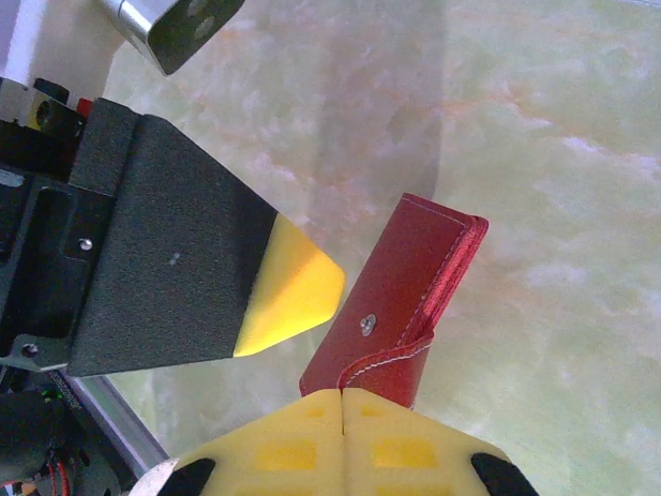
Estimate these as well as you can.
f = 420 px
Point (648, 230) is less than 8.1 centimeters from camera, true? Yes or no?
No
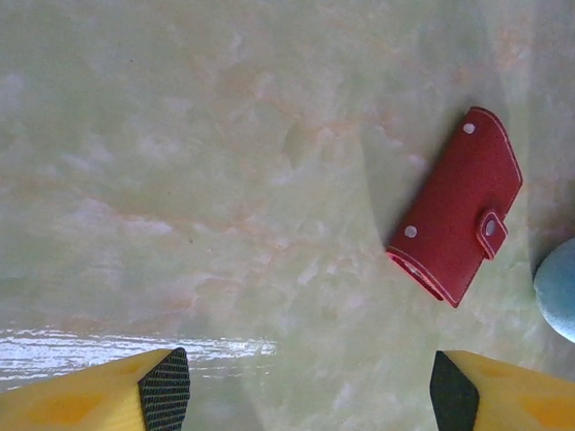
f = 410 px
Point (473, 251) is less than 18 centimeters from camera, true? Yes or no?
No
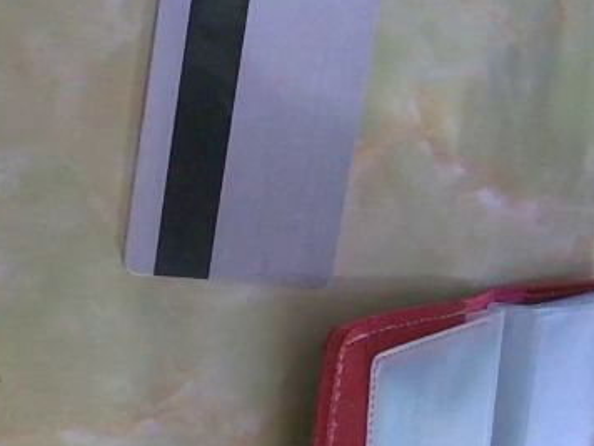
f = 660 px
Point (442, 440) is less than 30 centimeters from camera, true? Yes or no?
Yes
